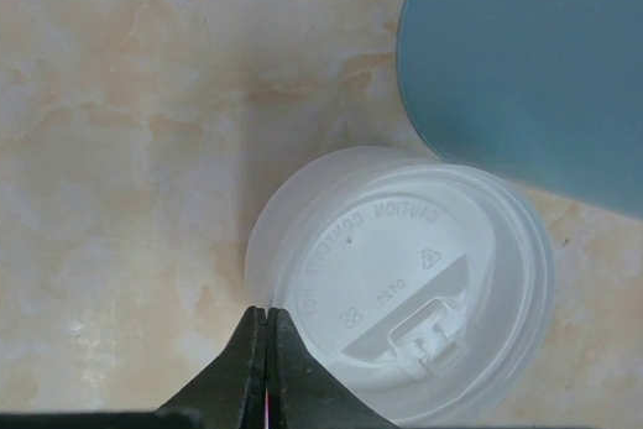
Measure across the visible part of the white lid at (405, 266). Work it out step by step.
Physical size ~ 10.0 cm
Opposite edges: (300, 171), (520, 369)
Size in the image = sqrt((520 - 300)**2 + (369 - 171)**2) = 296 px
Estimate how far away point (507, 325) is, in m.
0.172
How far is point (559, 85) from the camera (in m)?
0.140
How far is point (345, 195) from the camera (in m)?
0.152
